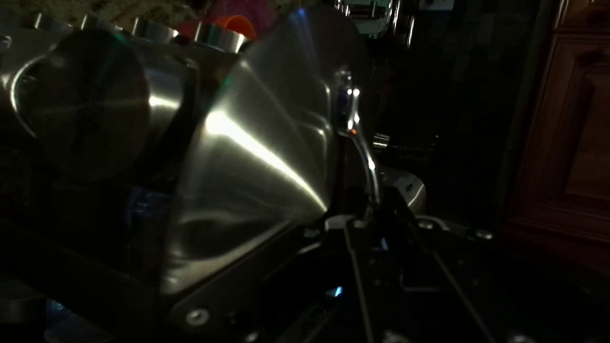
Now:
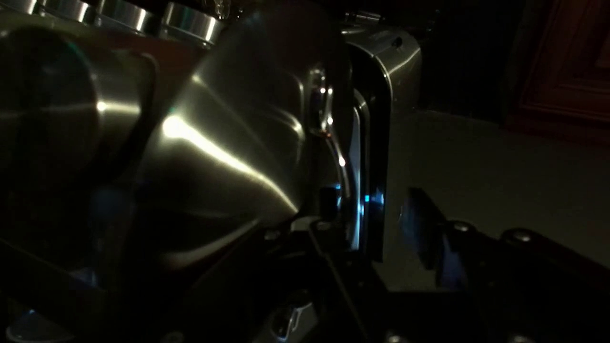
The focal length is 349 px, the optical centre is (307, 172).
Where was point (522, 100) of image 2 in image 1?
[510, 215]
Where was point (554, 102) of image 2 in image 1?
[536, 218]
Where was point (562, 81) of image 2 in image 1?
[541, 202]
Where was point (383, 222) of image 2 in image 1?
hidden
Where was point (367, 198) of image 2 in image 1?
hidden
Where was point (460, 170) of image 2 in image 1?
hidden
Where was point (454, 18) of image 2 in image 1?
[451, 141]
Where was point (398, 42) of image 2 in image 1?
[410, 187]
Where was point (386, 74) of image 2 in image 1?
hidden
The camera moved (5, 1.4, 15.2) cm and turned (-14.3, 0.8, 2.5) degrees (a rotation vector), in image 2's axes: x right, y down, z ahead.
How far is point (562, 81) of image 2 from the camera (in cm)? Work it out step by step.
Same point in image 1: (541, 202)
Lens distortion: small
Without the rotation = (541, 202) rotated by (14.3, -0.8, -2.5) degrees = (536, 104)
Parallax in x = 536 − 562 = -26 px
Pixels from centre = 536 − 307 = 229 px
Depth = (focal length × move right − pixels from centre × move ahead) ÷ parallax = (349 × 5 − 229 × 15.2) ÷ (-26) = (1745 − 3480.8) ÷ (-26) = -1735.8 ÷ (-26) = 66.8 cm
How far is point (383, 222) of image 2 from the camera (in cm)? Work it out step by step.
Same point in image 1: hidden, so can't triangulate
Depth ≈ 32.1 cm
